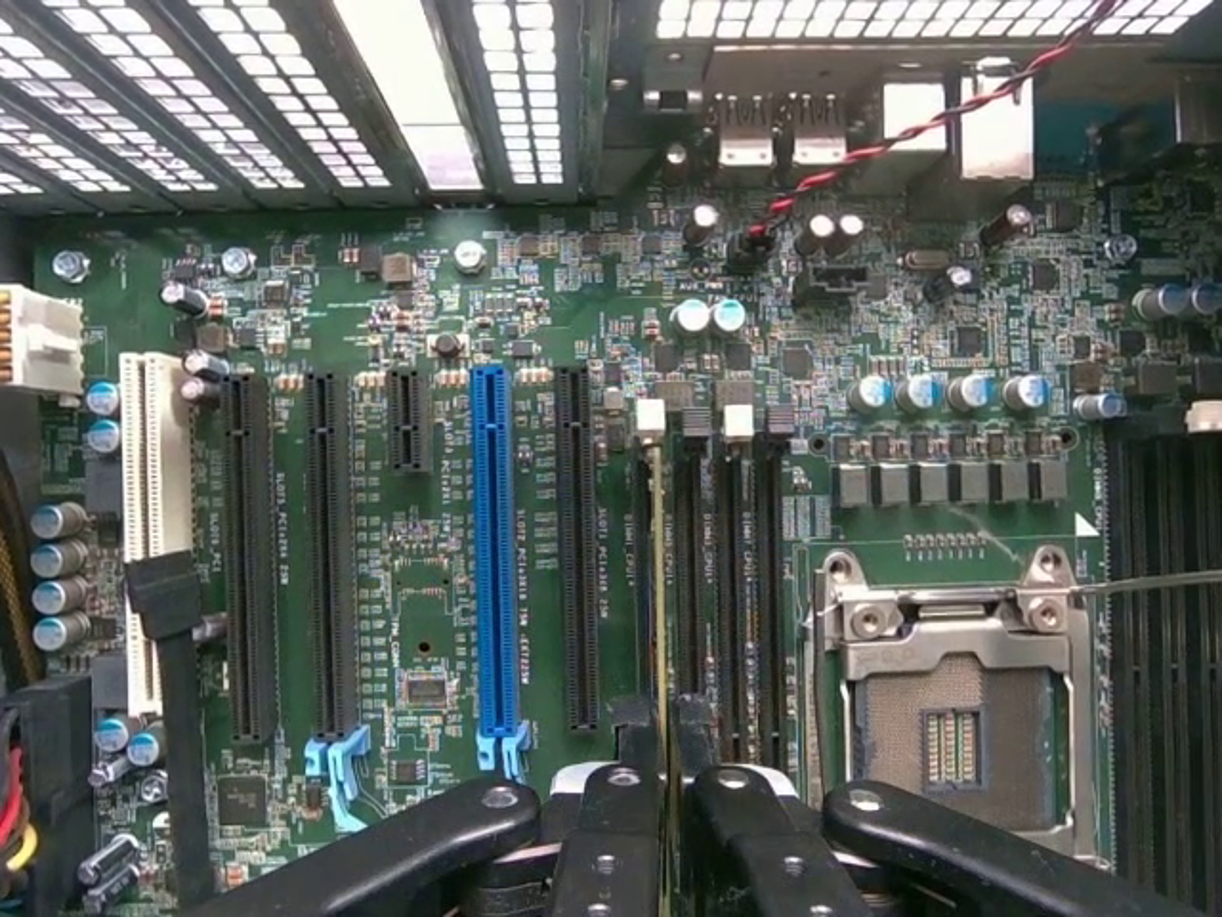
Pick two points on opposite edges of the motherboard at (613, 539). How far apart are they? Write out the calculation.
Physical size ≈ 26.9 cm
Endpoints: (46, 569), (1106, 514)
Size in pixels = √((1106 - 46)² + (569 - 514)²) = 1061 px
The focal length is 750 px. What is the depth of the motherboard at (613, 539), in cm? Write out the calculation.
Depth = focal length · physical size / size in pixels = 750 · 26.9 / 1061 = 19.0 cm
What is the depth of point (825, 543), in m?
0.194
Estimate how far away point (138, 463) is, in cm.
17.5
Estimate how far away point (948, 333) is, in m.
0.195
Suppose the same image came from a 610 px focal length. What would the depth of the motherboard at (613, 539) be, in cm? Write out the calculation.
Depth = focal length · physical size / size in pixels = 610 · 26.9 / 1061 = 15.5 cm
